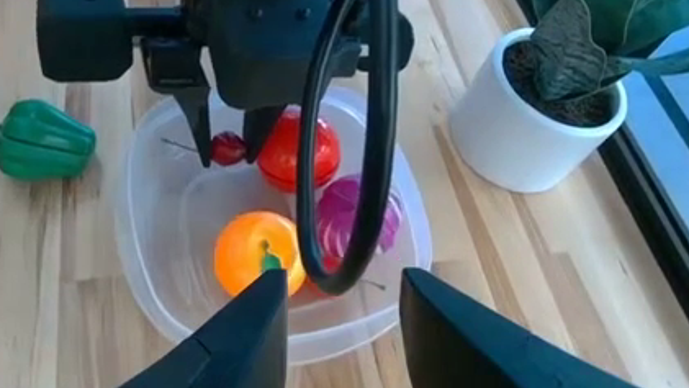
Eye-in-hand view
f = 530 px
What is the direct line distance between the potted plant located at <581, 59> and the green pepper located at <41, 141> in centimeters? 31.4 centimeters
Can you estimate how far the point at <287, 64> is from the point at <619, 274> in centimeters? 30.8 centimeters
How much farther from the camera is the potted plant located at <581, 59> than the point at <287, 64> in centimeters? 11.1 centimeters
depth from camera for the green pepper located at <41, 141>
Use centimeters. 29.2 centimeters
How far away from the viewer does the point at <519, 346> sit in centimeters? 7.3 centimeters
